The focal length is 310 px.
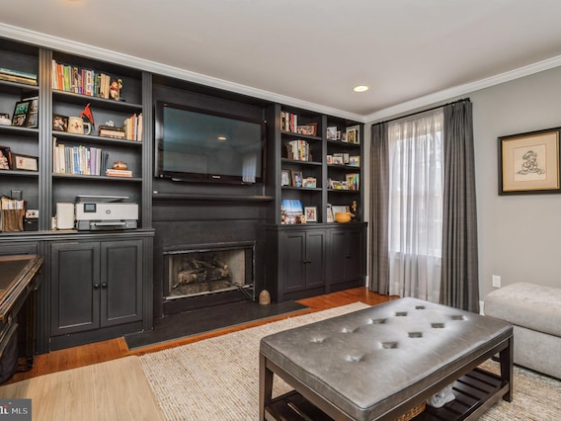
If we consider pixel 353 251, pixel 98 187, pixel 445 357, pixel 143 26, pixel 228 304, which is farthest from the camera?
pixel 353 251

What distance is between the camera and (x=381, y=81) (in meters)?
3.27

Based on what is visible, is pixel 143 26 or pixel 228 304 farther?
pixel 228 304

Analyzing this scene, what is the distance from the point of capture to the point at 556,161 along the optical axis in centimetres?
273

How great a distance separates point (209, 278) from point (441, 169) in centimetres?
300

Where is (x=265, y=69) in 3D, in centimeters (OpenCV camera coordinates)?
(-15, -138, 301)

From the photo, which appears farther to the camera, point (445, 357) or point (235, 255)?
point (235, 255)

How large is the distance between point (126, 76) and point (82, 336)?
2.39m

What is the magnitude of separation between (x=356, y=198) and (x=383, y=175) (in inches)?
24.6

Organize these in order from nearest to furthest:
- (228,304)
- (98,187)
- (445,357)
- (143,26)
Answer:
(445,357)
(143,26)
(98,187)
(228,304)

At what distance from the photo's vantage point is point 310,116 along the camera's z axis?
168 inches

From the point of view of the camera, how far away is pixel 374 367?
126 cm

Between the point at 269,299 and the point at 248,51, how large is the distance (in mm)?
2613

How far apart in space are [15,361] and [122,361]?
26.2 inches

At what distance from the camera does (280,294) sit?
12.0 feet

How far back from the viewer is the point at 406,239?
398cm

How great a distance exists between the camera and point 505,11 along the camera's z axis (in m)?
2.08

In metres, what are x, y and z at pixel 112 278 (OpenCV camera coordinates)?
(-1.44, 0.58, 2.61)

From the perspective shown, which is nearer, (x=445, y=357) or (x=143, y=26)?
(x=445, y=357)

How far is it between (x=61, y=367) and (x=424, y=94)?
14.3 feet

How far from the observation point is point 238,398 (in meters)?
1.80

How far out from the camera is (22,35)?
233cm

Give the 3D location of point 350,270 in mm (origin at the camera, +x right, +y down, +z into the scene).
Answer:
(991, 849, 4355)
